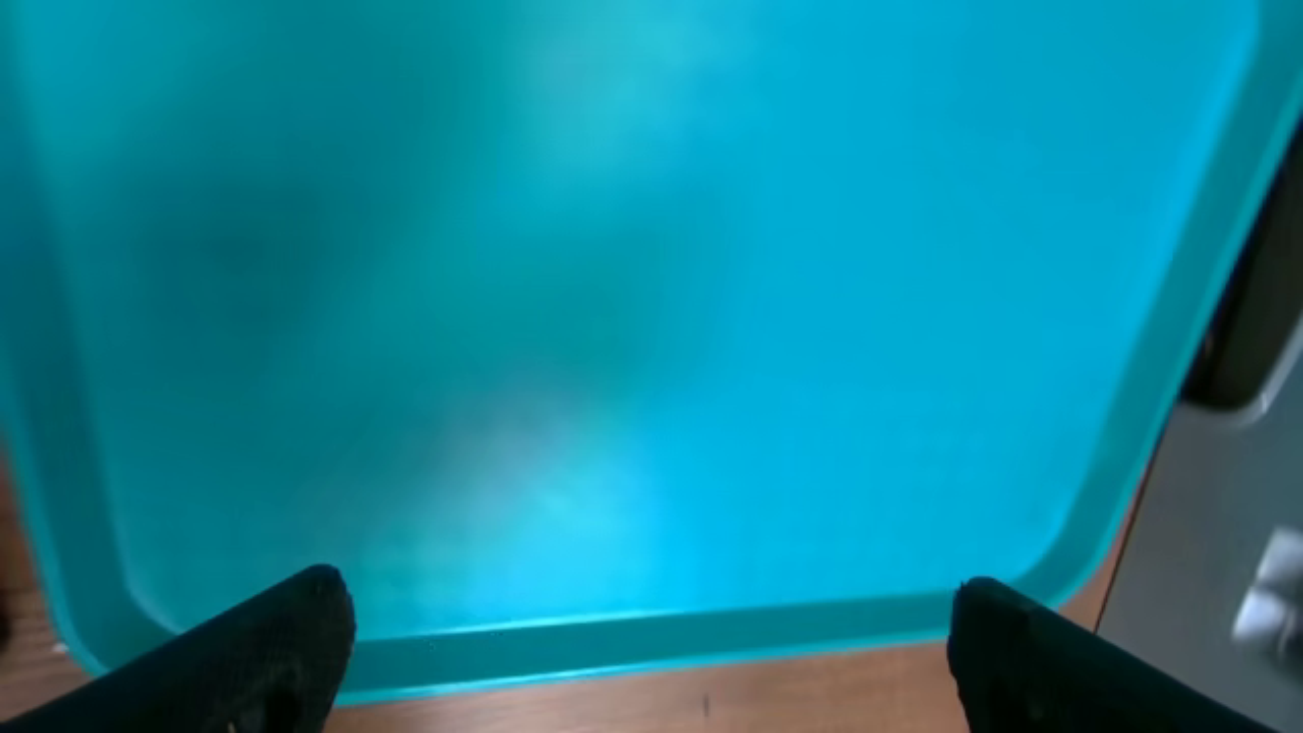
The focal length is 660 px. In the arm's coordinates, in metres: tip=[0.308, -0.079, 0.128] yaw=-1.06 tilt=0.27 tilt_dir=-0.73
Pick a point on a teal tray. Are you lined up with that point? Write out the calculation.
Teal tray: at (640, 318)
Going straight down, the gripper lands at: (548, 326)
Error right in the image ≈ 0.031 m
Error up in the image ≈ 0.001 m
Image right, in the arm's axes = (cos(yaw), sin(yaw)) = (cos(-1.06), sin(-1.06)) = (0.489, -0.872)
Image up, in the arm's axes = (-sin(yaw), cos(yaw)) = (0.872, 0.489)
Move = error right * image right + error up * image up = 0.031 * (0.489, -0.872) + 0.001 * (0.872, 0.489) = (0.016, -0.027) m
New position = tip + move = (0.308, -0.079) + (0.016, -0.027) = (0.324, -0.106) m
Length of the move = sqrt(0.016^2 + (-0.027)^2) = 0.031 m
Lined up (within 0.02 m)? 0.031 >= 0.02, so no
